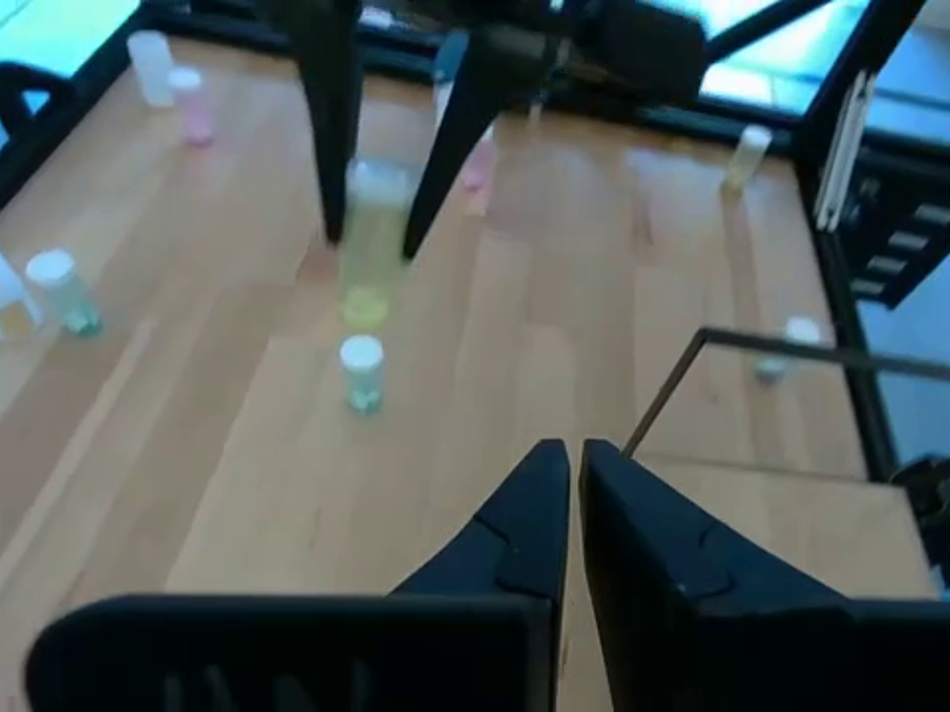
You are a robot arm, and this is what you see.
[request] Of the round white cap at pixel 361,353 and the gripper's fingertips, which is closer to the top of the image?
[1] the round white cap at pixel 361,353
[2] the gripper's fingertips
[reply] 1
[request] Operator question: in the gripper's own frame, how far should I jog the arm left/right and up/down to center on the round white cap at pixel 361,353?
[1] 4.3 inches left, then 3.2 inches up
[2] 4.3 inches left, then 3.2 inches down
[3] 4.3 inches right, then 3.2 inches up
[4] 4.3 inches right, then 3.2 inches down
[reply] 2
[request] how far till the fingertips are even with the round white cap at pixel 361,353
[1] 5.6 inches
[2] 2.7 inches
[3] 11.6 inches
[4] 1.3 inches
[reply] 3
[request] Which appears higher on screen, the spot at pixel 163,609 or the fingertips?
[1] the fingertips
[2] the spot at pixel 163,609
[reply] 1
